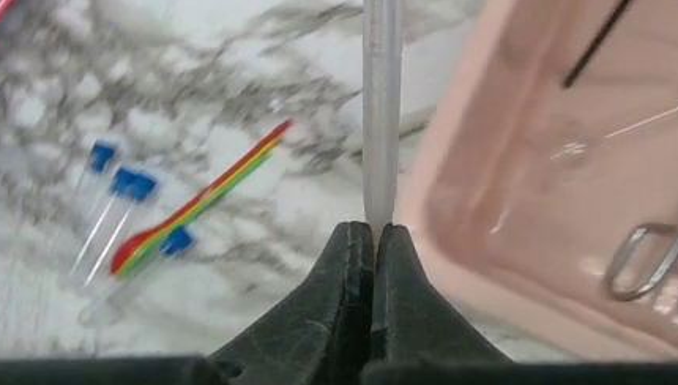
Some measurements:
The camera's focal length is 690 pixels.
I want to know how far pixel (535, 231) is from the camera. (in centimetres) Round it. 38 centimeters
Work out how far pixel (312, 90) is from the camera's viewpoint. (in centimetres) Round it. 43 centimeters
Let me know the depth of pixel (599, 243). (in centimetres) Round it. 37 centimeters
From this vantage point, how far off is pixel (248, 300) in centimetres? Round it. 42 centimeters
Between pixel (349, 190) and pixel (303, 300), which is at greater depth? pixel (349, 190)
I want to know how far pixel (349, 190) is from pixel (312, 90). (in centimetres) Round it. 7 centimeters
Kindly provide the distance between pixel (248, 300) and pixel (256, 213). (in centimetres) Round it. 5 centimeters
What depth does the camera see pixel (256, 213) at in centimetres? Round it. 42 centimeters
